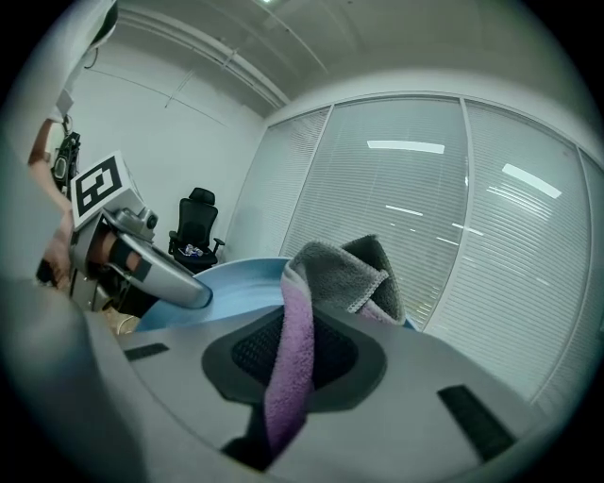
Give the pixel coordinates of the cloth.
column 326, row 274

